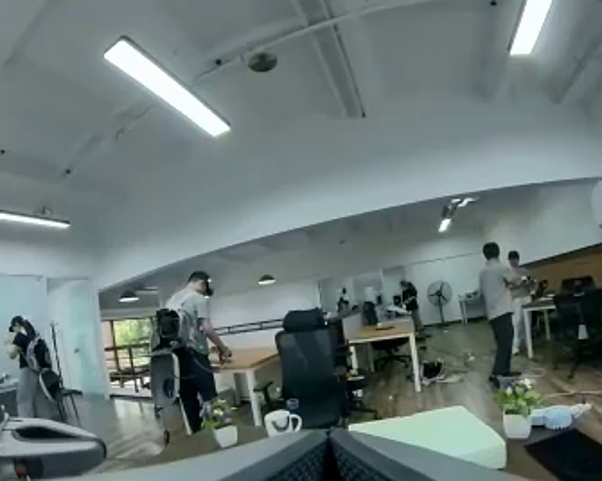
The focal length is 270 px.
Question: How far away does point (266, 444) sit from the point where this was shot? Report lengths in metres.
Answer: I'd estimate 0.082 m.

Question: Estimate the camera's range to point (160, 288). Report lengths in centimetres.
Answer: It's about 502.7 cm away.

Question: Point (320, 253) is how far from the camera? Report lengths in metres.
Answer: It's 5.227 m away.

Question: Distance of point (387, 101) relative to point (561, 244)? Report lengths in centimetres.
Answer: roughly 317.0 cm

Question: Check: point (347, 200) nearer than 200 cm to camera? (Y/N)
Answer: N.

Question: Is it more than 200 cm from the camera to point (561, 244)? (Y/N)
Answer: Y.

